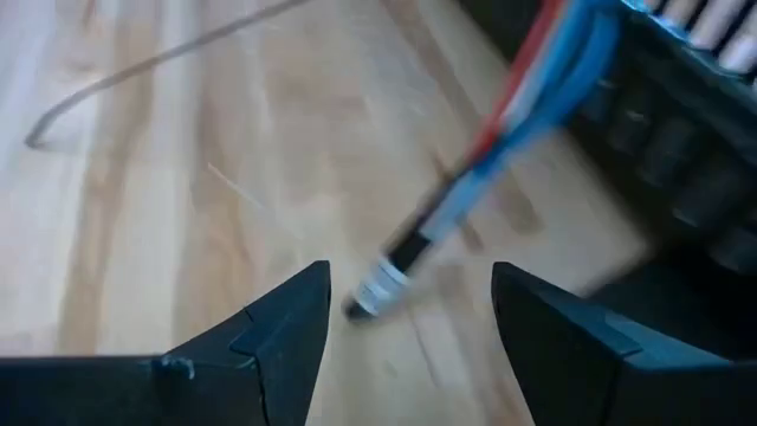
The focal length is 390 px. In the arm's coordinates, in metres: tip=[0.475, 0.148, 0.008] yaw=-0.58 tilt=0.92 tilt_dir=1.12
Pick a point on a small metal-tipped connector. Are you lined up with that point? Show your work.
Small metal-tipped connector: at (381, 284)
Going straight down, the gripper lands at: (419, 300)
Error right in the image ≈ -0.011 m
Error up in the image ≈ 0.001 m
Image right, in the arm's axes = (cos(yaw), sin(yaw)) = (cos(-0.58), sin(-0.58)) = (0.836, -0.548)
Image up, in the arm's axes = (-sin(yaw), cos(yaw)) = (0.548, 0.836)
Move = error right * image right + error up * image up = -0.011 * (0.836, -0.548) + 0.001 * (0.548, 0.836) = (-0.009, 0.007) m
Target = tip + move = (0.475, 0.148) + (-0.009, 0.007) = (0.466, 0.155) m
Length of the move = sqrt((-0.009)^2 + 0.007^2) = 0.011 m
Lined up (within 0.02 m)? 0.011 < 0.02, so yes
